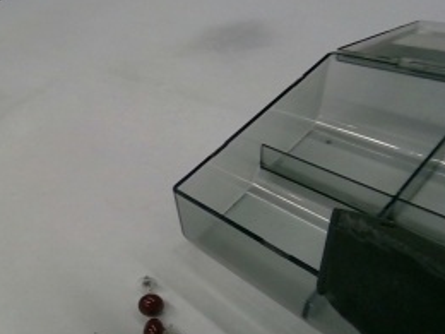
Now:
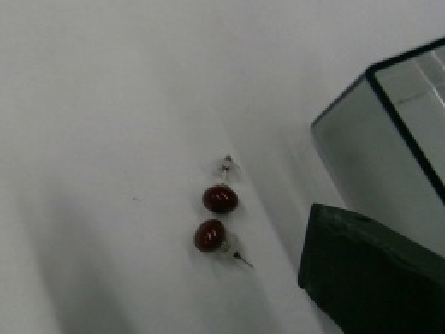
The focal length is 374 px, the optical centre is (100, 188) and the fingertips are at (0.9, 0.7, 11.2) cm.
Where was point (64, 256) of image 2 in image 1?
out of view
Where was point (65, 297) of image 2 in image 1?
out of view
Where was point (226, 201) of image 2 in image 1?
[154, 302]
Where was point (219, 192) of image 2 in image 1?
[147, 298]
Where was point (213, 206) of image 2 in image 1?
[148, 311]
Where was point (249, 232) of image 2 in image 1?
[182, 319]
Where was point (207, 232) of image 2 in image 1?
[149, 328]
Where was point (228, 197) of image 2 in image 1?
[154, 299]
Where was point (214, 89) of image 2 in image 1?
[122, 242]
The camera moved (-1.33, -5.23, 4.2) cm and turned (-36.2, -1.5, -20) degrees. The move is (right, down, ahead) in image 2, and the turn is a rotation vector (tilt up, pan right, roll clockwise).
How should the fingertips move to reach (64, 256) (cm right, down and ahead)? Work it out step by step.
Same point in image 1: out of view, so can't triangulate
Estimated depth: about 13.1 cm
Right of the camera = (x - centre x) * depth / focal length = (64 - 100) * 13.1 / 374 = -1.3 cm
Down from the camera = (y - centre y) * depth / focal length = (256 - 188) * 13.1 / 374 = 2.4 cm
From the fingertips = (right, down, depth) - fingertips = (-1.3, 2.4, 13.1) - (0.9, 0.7, 11.2) = (-2.2, 1.7, 1.9) cm
Between the fingers? no
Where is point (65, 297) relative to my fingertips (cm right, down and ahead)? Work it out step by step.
Same point in image 1: out of view, so can't triangulate
Estimated depth: about 12.8 cm
Right of the camera = (x - centre x) * depth / focal length = (65 - 100) * 12.8 / 374 = -1.2 cm
Down from the camera = (y - centre y) * depth / focal length = (297 - 188) * 12.8 / 374 = 3.7 cm
From the fingertips = (right, down, depth) - fingertips = (-1.2, 3.7, 12.8) - (0.9, 0.7, 11.2) = (-2.1, 3.0, 1.6) cm
Between the fingers? no
